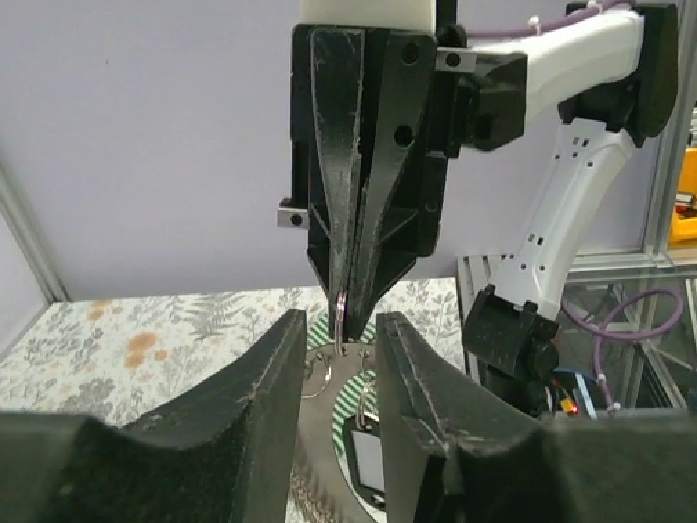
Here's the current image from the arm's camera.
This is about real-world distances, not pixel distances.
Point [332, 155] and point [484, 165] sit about 640 millimeters from each other.
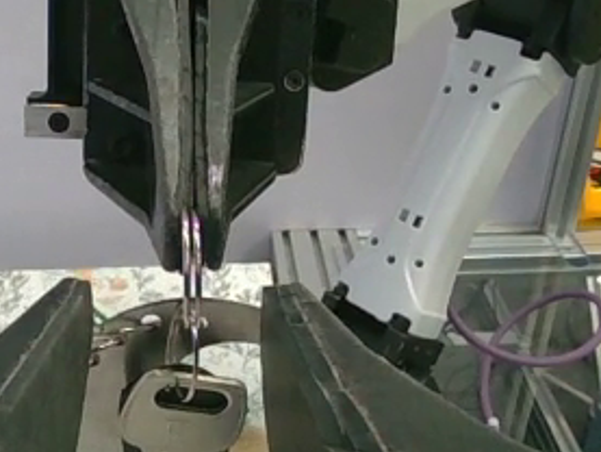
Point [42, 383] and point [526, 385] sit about 684 millimeters from each other.
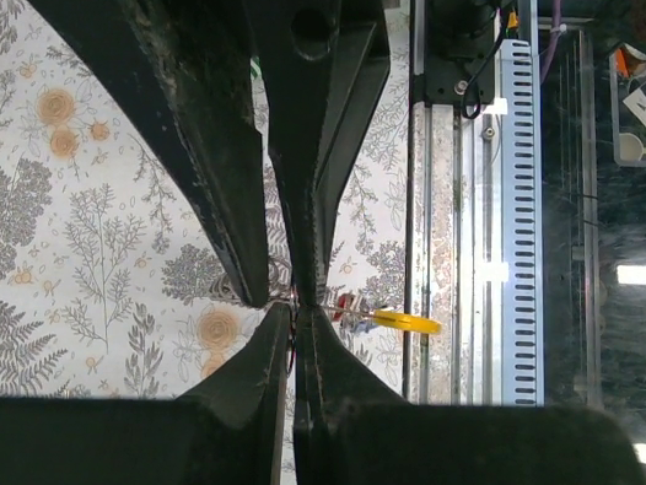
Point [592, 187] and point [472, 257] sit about 144 millimeters from each other.
